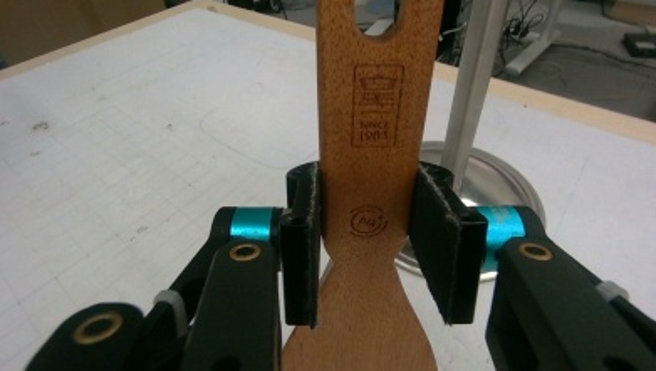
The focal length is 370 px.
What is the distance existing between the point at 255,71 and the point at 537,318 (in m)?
0.469

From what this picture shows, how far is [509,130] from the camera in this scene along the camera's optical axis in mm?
350

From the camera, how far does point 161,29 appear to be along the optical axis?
1.980 feet

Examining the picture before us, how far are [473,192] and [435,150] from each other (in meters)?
0.061

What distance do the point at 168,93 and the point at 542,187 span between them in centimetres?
41.9

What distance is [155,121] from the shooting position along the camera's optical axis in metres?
0.406

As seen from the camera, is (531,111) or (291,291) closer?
(291,291)

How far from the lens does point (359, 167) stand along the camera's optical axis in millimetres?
86

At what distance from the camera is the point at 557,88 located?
1.523 m

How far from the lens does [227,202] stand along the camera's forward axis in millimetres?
308

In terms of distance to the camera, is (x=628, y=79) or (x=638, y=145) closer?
(x=638, y=145)

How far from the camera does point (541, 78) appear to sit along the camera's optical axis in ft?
5.207

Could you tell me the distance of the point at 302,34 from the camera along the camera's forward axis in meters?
0.549

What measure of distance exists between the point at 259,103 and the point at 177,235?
191 millimetres

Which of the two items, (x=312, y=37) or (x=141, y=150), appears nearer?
(x=141, y=150)

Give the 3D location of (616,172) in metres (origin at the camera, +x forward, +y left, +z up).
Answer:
(0.302, -0.241, 0.011)

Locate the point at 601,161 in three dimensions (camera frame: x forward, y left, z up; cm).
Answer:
(31.1, -23.5, 2.0)

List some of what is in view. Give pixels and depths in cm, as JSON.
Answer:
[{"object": "wooden spatula", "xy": [368, 187], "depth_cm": 8.8}]
